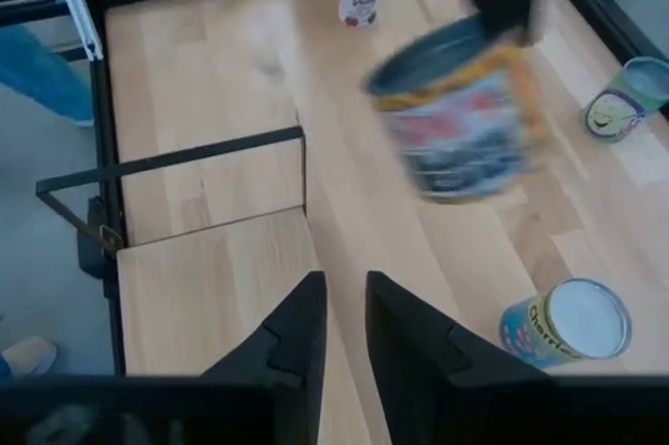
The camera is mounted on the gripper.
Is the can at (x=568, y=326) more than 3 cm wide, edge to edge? Yes.
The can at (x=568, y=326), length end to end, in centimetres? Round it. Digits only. 11
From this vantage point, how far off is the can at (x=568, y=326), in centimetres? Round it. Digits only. 33
